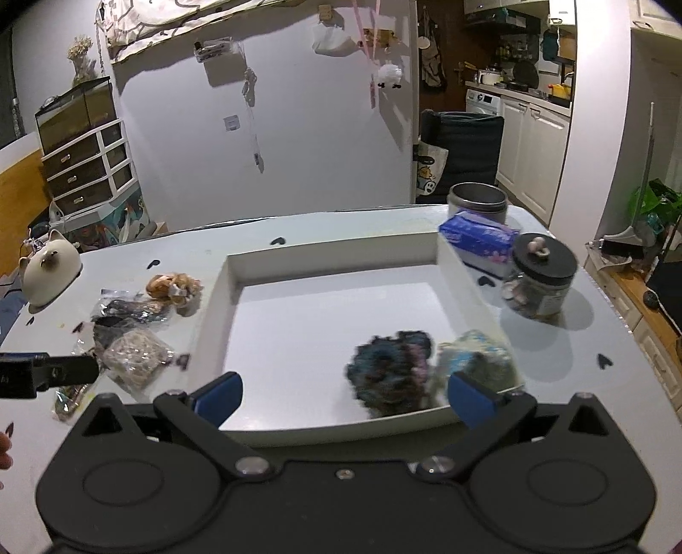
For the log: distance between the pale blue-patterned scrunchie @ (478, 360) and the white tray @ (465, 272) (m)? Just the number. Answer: 0.157
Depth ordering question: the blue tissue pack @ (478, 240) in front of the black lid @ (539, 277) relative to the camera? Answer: No.
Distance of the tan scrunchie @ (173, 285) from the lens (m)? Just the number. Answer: 0.420
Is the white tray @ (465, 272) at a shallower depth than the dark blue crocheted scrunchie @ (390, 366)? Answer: No.
